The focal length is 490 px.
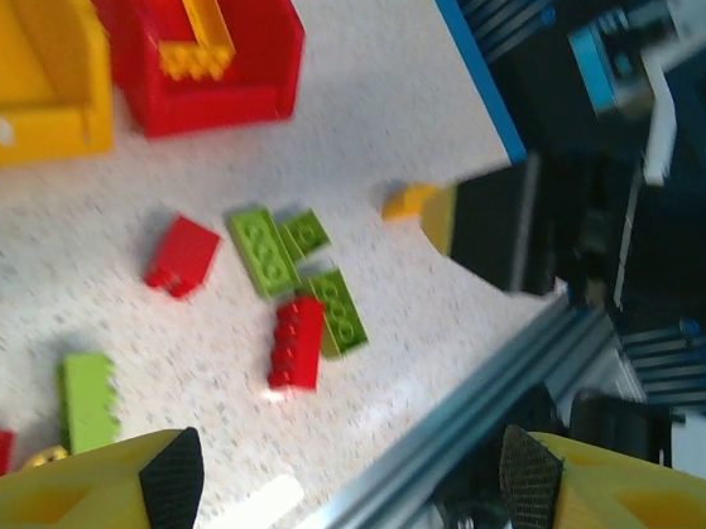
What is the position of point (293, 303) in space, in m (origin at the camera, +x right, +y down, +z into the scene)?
(-0.042, 0.028, 0.347)

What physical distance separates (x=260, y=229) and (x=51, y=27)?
0.570 feet

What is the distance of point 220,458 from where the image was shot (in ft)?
1.01

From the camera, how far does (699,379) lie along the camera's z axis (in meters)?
0.62

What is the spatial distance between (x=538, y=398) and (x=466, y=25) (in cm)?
50.0

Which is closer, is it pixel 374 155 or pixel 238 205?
pixel 238 205

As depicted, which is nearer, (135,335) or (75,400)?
(75,400)

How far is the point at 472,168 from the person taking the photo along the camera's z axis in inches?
22.75

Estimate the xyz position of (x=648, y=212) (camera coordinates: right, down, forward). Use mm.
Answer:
(122, -21, 204)

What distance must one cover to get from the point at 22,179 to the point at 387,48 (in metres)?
0.39

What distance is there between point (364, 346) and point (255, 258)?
117 mm

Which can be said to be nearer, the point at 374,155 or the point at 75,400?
the point at 75,400

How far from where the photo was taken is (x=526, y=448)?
0.08m

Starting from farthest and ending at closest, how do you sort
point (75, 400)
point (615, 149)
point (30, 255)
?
point (615, 149) → point (30, 255) → point (75, 400)

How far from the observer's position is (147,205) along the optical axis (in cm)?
32.7

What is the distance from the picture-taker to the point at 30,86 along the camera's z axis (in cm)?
30.0

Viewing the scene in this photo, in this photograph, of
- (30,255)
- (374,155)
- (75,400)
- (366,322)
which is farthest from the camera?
(374,155)

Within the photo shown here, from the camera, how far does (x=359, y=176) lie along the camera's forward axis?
459mm

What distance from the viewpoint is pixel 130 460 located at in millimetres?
74

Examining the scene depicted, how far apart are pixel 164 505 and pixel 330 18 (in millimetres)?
512

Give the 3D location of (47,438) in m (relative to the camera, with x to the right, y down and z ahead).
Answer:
(-0.164, 0.093, 0.256)

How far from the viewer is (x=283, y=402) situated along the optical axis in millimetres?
346

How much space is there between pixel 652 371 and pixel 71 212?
2.290 ft
